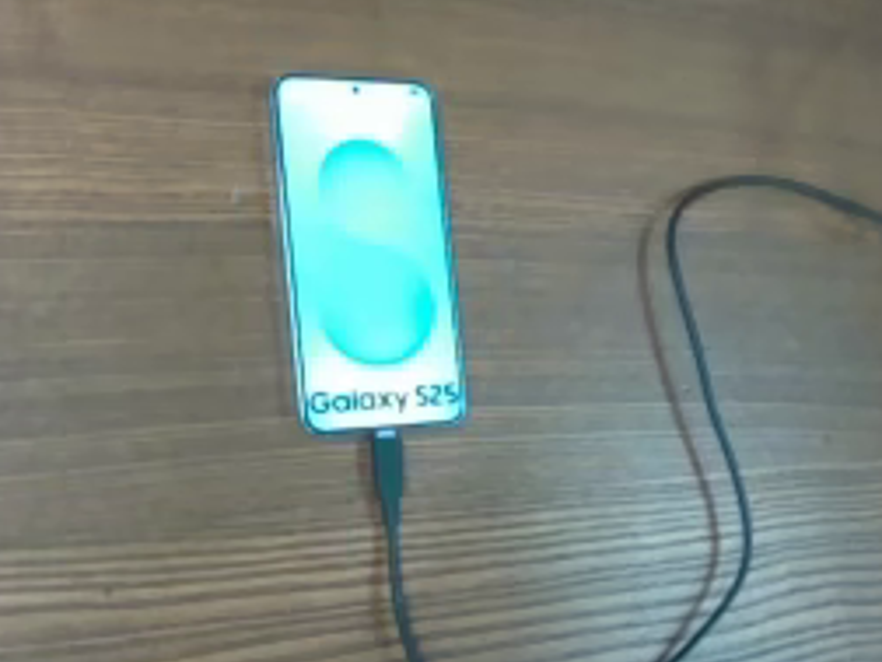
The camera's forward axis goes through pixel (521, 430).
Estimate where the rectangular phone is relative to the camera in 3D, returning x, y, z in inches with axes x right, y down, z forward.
(-2.6, -5.0, 18.4)
